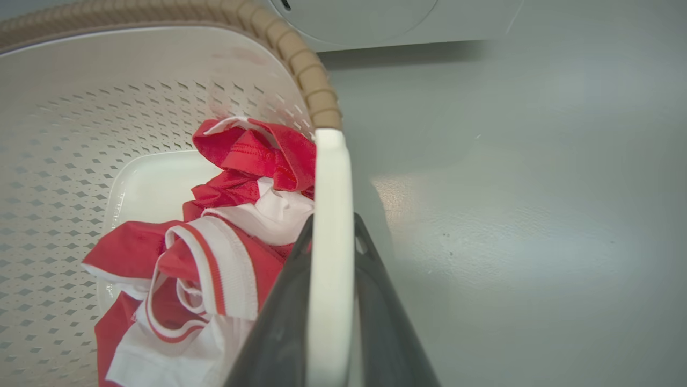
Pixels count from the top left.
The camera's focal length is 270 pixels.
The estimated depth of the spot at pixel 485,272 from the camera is 7.6 inches.
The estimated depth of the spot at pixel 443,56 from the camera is 8.7 inches.
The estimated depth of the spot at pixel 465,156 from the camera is 8.1 inches.
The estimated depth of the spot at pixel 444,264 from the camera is 7.8 inches.
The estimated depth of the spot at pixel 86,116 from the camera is 7.0 inches.
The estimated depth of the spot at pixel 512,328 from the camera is 7.2 inches.
